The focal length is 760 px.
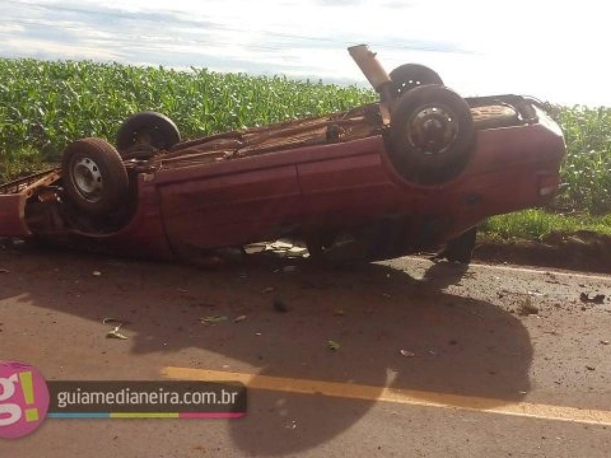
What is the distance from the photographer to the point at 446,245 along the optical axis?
6.48 m

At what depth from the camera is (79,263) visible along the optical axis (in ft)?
21.1

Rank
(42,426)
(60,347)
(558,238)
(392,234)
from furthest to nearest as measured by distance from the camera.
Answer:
(558,238)
(392,234)
(60,347)
(42,426)

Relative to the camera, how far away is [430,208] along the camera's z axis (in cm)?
561

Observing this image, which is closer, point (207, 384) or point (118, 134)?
point (207, 384)

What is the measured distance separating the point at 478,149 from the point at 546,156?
494 mm

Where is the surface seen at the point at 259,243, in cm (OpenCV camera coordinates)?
(-39, 12, 637)

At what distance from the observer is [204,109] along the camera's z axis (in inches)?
461

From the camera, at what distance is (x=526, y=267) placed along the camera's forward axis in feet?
23.2

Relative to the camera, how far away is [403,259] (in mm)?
6984

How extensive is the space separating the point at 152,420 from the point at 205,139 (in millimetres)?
3861

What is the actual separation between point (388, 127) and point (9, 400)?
3.14 m

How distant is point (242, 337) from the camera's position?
4.85 meters

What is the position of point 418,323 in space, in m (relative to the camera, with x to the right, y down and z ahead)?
(0.78, 0.65, 5.21)

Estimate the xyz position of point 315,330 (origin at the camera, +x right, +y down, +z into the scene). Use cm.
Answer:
(7, 67, 501)

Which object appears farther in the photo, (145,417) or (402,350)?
(402,350)

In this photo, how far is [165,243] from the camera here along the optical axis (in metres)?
6.23

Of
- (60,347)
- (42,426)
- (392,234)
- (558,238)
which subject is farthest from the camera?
(558,238)

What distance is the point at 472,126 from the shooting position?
529 cm

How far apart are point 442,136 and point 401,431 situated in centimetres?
235

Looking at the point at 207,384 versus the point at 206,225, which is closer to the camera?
the point at 207,384

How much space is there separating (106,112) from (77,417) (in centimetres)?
834

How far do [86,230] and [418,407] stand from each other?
12.1 feet
